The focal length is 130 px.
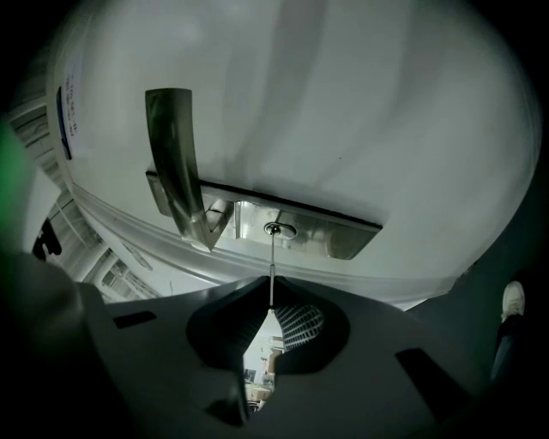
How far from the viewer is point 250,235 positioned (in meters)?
0.171

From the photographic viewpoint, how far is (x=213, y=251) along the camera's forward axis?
221 millimetres

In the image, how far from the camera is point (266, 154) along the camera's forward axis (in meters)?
0.115

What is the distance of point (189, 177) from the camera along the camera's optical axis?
74mm

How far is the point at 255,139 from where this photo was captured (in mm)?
107

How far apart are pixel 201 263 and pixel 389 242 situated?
1.130 feet

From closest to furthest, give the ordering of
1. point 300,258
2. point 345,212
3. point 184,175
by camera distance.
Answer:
point 184,175 → point 345,212 → point 300,258

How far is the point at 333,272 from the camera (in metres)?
0.225

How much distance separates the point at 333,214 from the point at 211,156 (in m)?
0.150

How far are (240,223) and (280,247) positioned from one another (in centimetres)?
7.3

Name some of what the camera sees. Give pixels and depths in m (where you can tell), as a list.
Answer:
- round keyhole [276,229]: 0.157 m
- thin key [272,270]
- lever handle [176,164]: 0.062 m
- lock plate [343,239]: 0.157 m

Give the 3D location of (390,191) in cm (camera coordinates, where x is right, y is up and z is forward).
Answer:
(13.4, 2.8, 11.7)

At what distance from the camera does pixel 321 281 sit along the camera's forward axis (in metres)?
0.236

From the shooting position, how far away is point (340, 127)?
0.091m

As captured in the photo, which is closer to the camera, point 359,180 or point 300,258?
point 359,180

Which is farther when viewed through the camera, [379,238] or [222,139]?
[379,238]

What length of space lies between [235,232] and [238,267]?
100 millimetres

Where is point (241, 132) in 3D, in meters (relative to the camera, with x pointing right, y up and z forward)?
(-0.029, 0.077, 0.104)
